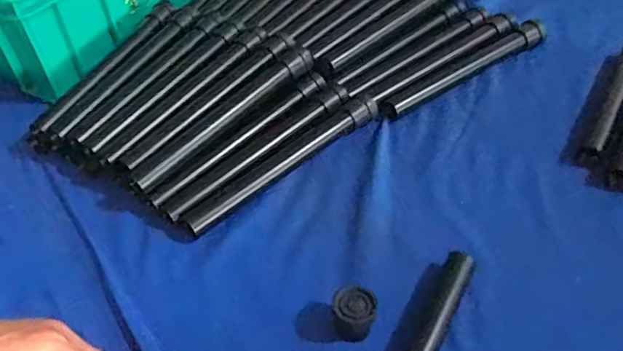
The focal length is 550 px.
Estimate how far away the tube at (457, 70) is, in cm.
66.2
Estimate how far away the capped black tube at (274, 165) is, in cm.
57.9
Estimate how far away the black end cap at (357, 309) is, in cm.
44.2
